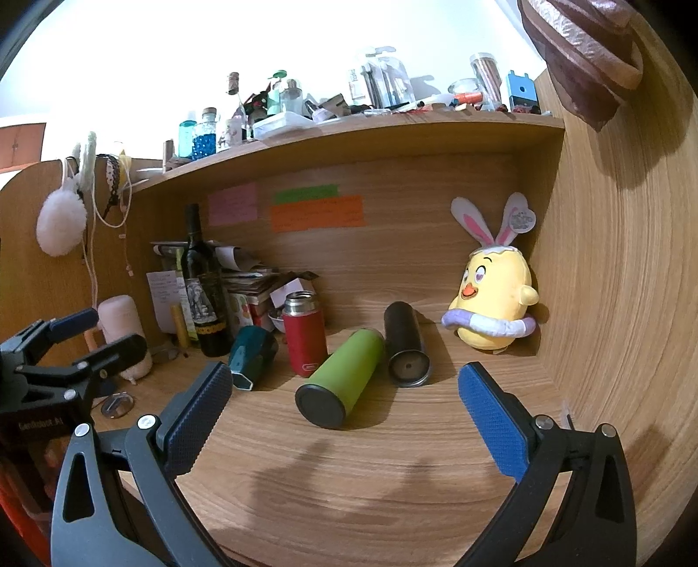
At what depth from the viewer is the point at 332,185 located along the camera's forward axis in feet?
1.731

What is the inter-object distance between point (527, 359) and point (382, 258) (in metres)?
0.346

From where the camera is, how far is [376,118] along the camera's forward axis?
27.4 cm

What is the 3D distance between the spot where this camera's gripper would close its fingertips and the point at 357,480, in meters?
0.176

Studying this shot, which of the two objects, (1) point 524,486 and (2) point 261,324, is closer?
(1) point 524,486

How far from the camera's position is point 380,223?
0.529 meters

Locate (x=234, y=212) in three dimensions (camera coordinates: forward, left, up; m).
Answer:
(0.595, 0.263, 0.186)

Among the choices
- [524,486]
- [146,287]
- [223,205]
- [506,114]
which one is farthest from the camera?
[223,205]

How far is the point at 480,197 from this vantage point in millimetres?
462

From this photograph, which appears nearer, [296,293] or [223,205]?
[296,293]

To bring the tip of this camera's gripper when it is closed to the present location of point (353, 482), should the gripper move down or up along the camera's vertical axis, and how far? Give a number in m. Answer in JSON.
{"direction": "down", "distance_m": 0.153}

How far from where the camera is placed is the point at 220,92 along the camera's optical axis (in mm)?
531

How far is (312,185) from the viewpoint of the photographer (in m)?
0.536

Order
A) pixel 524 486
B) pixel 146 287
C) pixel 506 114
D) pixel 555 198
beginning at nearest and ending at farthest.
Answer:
pixel 524 486, pixel 506 114, pixel 555 198, pixel 146 287

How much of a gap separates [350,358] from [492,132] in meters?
0.369

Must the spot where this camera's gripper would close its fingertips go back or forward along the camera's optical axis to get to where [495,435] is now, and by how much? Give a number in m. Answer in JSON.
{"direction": "back", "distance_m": 0.058}

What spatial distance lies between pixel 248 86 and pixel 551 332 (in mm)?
839

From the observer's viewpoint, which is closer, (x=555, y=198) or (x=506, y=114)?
(x=506, y=114)

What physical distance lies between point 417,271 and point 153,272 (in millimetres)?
578

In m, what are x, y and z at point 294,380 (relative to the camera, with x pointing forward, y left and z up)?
(0.405, 0.078, -0.144)

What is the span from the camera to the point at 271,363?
17.94 inches

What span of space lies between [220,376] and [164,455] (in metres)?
0.044

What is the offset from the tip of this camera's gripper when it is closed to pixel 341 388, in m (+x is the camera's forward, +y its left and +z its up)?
(0.160, 0.004, -0.075)

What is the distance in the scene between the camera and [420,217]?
1.665ft

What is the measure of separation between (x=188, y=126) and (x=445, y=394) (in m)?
0.703

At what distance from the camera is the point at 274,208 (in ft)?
1.874

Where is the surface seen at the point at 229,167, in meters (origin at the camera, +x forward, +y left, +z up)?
(0.387, 0.191, 0.204)
